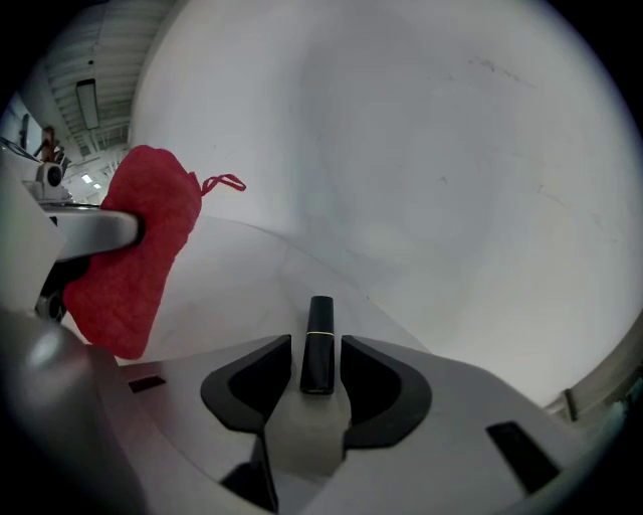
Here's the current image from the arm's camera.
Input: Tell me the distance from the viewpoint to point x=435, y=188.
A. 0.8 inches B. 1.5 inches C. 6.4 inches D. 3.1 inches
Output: C. 6.4 inches
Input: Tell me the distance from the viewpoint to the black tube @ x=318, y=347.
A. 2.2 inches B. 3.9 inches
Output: B. 3.9 inches
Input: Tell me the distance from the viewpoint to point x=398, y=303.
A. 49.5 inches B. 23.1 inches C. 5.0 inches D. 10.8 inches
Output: D. 10.8 inches
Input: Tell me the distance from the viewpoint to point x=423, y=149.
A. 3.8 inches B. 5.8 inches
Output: B. 5.8 inches
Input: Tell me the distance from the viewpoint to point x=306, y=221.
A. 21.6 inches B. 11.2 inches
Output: B. 11.2 inches
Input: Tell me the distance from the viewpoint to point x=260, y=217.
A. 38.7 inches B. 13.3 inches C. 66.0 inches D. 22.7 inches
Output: B. 13.3 inches
